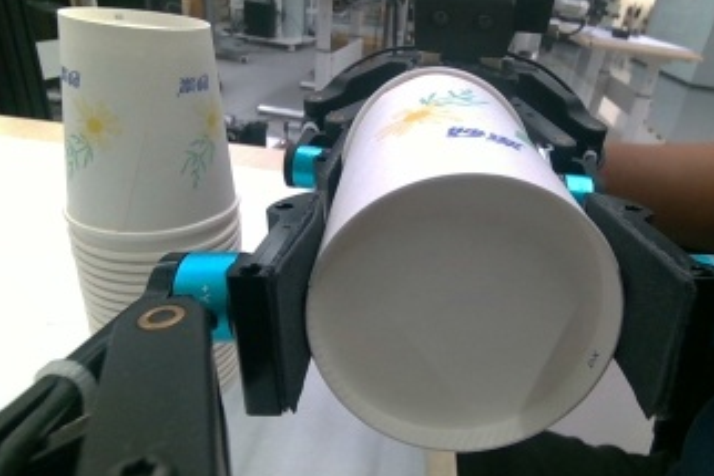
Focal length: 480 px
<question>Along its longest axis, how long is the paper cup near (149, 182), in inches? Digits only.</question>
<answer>3.8</answer>
